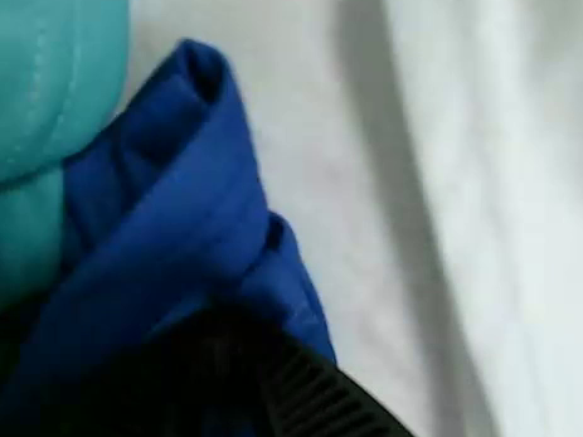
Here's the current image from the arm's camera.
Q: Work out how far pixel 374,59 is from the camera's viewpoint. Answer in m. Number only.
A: 0.110
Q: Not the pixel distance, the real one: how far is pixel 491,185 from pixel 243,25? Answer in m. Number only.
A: 0.058
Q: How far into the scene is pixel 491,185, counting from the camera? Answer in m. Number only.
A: 0.117
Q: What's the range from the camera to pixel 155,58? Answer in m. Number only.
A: 0.110
